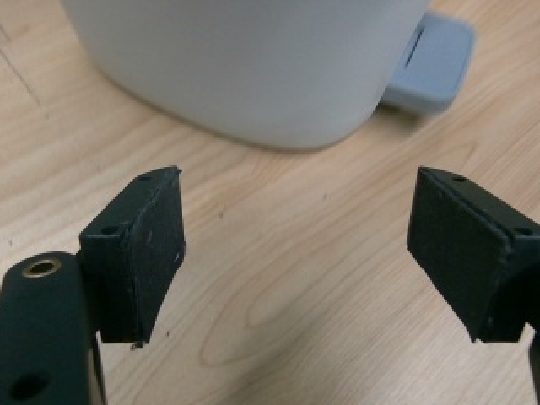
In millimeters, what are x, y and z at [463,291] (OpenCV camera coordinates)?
(45, 21, 84)

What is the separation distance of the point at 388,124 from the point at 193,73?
4.34 inches

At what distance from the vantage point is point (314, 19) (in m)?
0.12

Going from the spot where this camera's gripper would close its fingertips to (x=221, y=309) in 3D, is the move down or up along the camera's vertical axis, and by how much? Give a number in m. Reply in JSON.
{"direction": "down", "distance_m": 0.041}

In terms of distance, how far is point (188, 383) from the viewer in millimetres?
134

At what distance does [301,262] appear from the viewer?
160 mm

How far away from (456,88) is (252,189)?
0.11 metres

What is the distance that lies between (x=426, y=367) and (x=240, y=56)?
140 mm

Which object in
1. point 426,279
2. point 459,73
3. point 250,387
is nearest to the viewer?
point 250,387

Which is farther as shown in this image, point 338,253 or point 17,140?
point 17,140

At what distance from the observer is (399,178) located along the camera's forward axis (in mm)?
186

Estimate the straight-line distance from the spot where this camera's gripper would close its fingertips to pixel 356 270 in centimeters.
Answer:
6.2

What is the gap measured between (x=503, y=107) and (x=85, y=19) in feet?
0.77

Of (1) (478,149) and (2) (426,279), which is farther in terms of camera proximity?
(1) (478,149)

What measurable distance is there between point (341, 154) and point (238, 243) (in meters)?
0.07

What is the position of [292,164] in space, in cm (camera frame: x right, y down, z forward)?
(1.2, -1.9, 18.6)

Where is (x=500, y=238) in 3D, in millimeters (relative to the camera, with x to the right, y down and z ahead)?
(46, 7, 72)

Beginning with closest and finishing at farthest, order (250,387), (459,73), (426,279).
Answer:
(250,387), (426,279), (459,73)

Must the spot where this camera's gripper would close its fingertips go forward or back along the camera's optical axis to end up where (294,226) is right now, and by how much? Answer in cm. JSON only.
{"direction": "forward", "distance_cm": 5.7}

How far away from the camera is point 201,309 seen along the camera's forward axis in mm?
148

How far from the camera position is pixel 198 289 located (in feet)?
0.50

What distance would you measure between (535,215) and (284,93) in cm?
13.8

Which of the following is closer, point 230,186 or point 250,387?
point 250,387

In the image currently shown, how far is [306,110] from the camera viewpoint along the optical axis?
0.531ft

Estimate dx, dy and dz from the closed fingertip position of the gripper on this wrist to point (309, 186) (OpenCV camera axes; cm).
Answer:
(0.9, -1.0, 6.9)

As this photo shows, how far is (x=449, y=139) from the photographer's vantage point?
201 mm

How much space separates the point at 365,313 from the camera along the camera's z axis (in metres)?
0.15
